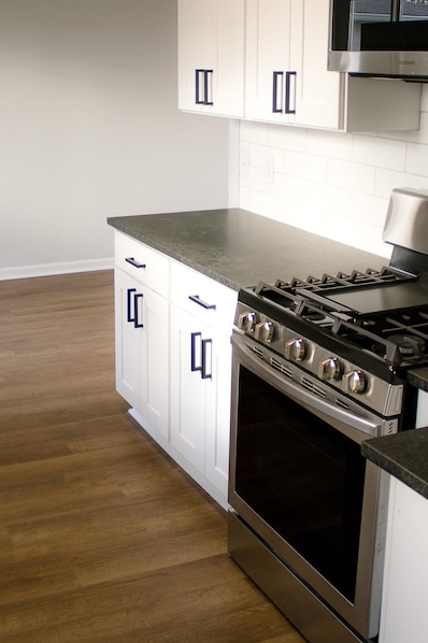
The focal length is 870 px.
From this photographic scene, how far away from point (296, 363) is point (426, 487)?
0.84 meters

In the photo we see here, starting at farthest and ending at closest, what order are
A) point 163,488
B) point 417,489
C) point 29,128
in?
1. point 29,128
2. point 163,488
3. point 417,489

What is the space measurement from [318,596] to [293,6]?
181 centimetres

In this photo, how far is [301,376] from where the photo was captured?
229cm

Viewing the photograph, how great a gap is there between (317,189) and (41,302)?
9.26 ft

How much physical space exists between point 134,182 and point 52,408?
285 cm

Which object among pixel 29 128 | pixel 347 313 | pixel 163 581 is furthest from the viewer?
pixel 29 128

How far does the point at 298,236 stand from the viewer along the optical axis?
3.31m

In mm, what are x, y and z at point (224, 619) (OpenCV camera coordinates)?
(27, 847, 2548)

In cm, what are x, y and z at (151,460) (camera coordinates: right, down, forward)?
(-25, 55, 349)

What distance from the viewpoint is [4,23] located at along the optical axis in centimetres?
570

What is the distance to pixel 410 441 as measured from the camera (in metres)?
1.65

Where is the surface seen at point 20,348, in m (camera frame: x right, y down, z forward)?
(-1.07, 0.15, 4.77)

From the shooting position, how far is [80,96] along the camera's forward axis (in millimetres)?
6064

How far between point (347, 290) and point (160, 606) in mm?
1072

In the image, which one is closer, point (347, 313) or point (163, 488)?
point (347, 313)

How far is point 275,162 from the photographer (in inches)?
140

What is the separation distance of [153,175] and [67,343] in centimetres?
208

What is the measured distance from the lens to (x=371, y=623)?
2155 millimetres

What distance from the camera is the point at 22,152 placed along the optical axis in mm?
5975

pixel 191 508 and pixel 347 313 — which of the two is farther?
pixel 191 508

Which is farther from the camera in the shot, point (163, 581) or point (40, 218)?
point (40, 218)

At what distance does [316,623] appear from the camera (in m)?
2.39
